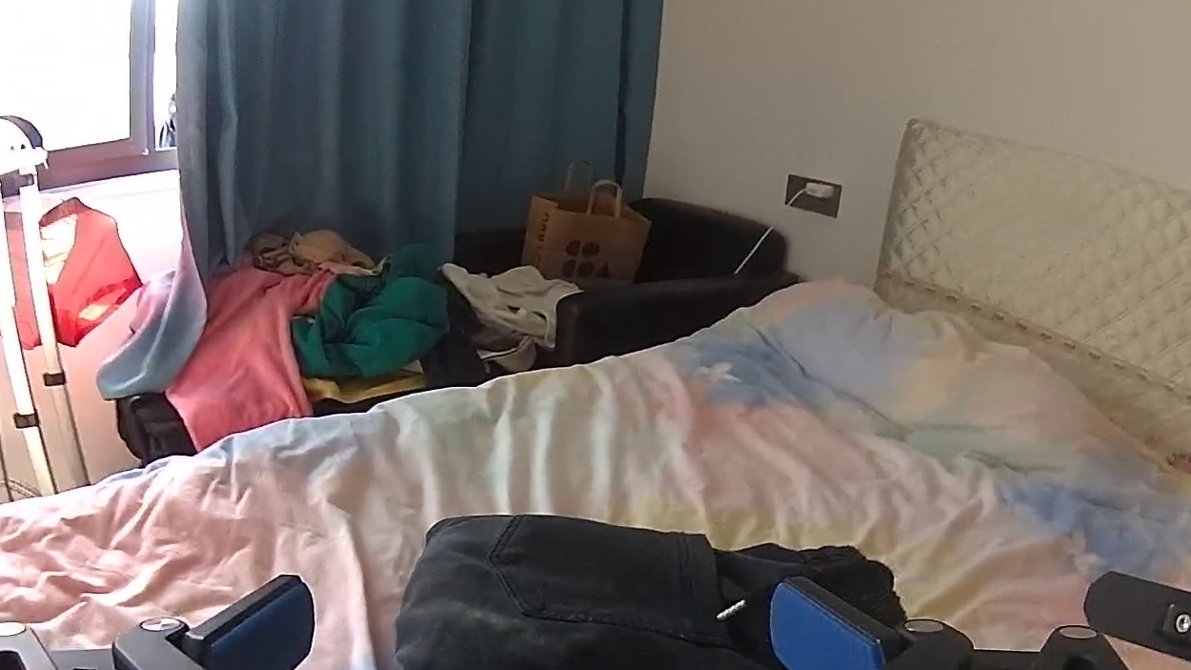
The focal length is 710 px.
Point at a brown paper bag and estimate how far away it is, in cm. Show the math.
Location: (586, 230)
Opposite edges: (525, 222), (647, 239)
Span in the image = sqrt((647 - 525)**2 + (239 - 222)**2) = 123 px
Real span ~ 32.9 cm
Depth = focal length * real span / span in the image = 710 * 32.9 / 123 = 189.9 cm
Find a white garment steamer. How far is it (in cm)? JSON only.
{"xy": [10, 282], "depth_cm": 93.5}
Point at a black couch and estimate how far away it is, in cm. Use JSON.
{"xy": [681, 292], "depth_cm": 142.7}
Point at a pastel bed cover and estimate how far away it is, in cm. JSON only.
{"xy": [634, 435], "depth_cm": 86.3}
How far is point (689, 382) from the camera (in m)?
0.99
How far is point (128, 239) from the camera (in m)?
1.40
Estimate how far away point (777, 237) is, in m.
1.74
